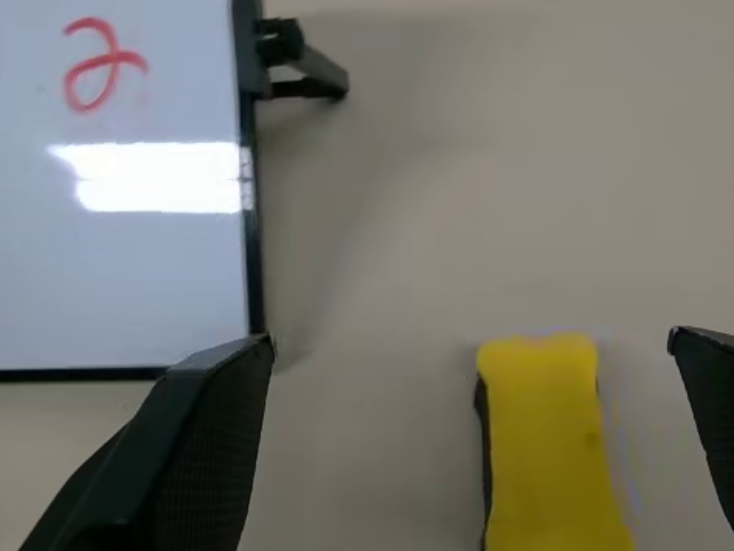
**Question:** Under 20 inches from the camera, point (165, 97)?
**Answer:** yep

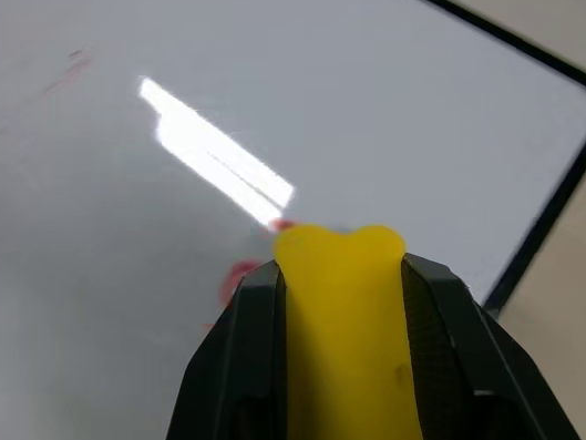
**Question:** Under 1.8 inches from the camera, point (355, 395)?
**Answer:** nope

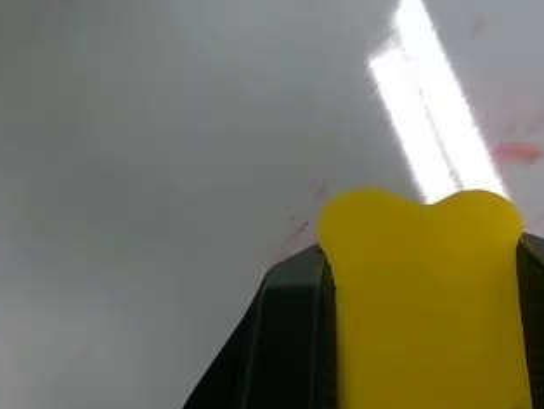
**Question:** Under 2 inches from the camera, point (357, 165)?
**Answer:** nope

